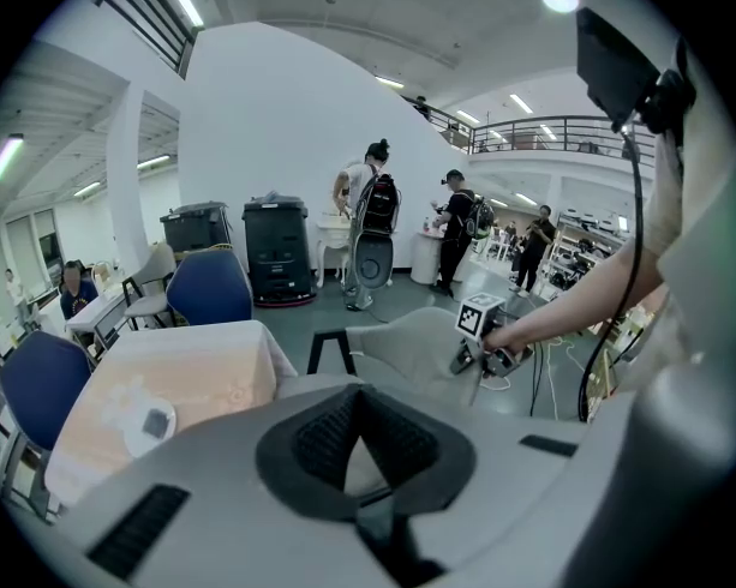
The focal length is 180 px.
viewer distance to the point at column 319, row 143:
1.75 metres
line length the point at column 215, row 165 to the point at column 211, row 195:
0.36 metres
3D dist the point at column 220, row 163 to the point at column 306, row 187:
1.09 metres
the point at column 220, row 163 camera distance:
1.44 metres
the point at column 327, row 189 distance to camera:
2.02 metres
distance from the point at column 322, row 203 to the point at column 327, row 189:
0.19 metres
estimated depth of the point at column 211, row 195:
1.54 metres
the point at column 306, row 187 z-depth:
1.93 metres
